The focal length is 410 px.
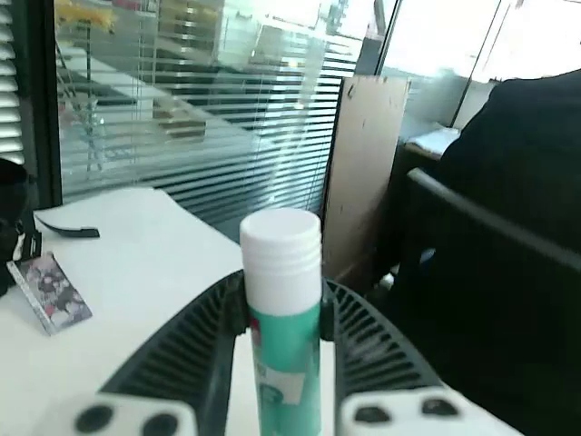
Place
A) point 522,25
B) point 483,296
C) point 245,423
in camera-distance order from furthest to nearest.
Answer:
1. point 522,25
2. point 483,296
3. point 245,423

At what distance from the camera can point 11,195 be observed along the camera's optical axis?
456mm

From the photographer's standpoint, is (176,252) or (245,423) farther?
(176,252)

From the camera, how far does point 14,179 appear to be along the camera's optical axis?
490mm

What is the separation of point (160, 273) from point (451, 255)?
441 mm

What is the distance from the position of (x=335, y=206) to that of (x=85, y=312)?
1052 millimetres

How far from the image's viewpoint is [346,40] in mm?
1241

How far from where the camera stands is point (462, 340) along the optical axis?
714 millimetres

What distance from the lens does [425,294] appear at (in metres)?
0.738

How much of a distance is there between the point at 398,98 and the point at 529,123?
89.7 centimetres

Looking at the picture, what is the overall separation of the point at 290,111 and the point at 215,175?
0.981 feet

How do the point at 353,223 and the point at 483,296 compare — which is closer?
the point at 483,296

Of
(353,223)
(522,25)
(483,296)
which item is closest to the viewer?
(483,296)

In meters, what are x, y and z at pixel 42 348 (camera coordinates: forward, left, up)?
(0.439, 0.277, -0.139)

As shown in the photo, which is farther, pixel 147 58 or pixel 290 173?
pixel 290 173

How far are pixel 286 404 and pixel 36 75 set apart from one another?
0.618 m

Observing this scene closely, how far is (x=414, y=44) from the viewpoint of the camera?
1.615 m

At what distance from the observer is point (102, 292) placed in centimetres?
53.4

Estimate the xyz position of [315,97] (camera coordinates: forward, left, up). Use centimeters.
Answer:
(122.2, -4.4, 36.0)

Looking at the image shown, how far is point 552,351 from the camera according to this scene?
24.58 inches

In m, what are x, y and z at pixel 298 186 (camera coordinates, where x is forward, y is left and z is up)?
(1.326, 0.008, 0.103)

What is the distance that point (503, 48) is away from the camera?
242.3 cm

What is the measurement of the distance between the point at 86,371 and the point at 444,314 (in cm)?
55.9
